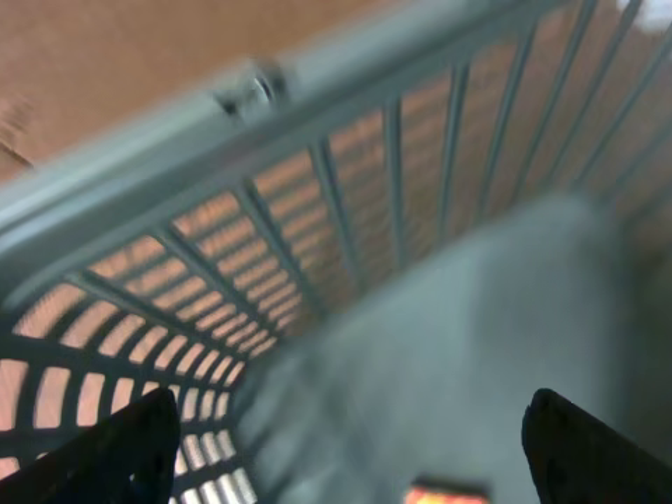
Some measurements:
> Is point (255, 374) nearer to the camera than point (457, 88), or the other way round?
Should be point (457, 88).
> Tell me how far into the scene point (182, 136) sits, measured from the camera. (Unit: centimetres)
15.3cm.
> Is it more than 50cm from the camera to point (655, 347)? True or false?
False
> please estimate depth for point (195, 231)
(Unit: centimetres)
19.4cm, roughly.
> Determine the additional camera distance of point (522, 466) over point (557, 431). (Unit: centimetres)
That's about 24.6cm.
> Calculate the distance from point (255, 374) to point (182, 136). (Unit: centimetres)
The distance is about 25.1cm.
> How far do you reckon point (655, 347) is from point (457, 88)? (Unit: centimetres)
27.5cm
